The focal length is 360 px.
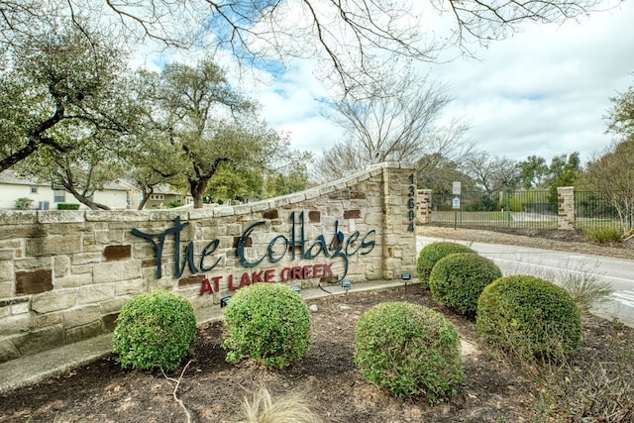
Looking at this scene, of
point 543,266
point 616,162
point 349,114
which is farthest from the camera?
point 349,114

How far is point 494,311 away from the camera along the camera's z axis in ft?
10.9

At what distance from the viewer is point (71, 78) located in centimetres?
896

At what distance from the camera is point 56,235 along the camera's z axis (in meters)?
3.37

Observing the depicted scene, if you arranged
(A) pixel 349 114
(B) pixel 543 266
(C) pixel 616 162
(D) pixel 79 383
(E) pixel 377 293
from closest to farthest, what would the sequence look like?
(D) pixel 79 383, (E) pixel 377 293, (B) pixel 543 266, (C) pixel 616 162, (A) pixel 349 114

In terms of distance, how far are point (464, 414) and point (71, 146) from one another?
1166cm

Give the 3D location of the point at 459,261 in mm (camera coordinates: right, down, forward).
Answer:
(1877, 654, 4727)

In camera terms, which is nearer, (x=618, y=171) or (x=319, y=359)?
(x=319, y=359)

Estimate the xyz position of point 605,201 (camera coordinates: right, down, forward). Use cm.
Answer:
(1240, -43, 1537)

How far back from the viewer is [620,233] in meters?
12.6

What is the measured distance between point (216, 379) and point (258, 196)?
1463 inches

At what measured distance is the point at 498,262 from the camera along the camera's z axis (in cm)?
955

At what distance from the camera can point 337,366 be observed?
10.3ft

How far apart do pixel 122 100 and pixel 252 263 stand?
8.24 meters

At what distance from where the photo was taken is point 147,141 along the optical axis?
11375 mm

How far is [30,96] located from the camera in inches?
344

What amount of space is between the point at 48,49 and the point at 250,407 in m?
7.83

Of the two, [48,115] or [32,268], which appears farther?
[48,115]

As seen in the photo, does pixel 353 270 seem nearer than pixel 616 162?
Yes

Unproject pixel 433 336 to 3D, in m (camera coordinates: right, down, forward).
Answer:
(0.84, 0.90, 2.59)

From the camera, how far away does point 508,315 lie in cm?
323

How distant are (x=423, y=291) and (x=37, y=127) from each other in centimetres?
994

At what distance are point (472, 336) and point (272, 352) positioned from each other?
2.33 m
